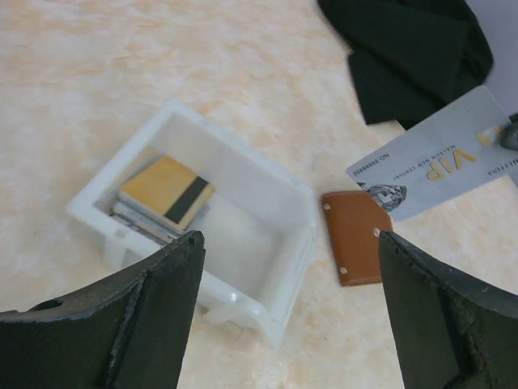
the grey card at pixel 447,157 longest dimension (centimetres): 8.3
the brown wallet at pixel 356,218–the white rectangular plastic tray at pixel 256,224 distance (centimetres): 11.6
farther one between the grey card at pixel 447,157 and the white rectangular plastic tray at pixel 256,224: white rectangular plastic tray
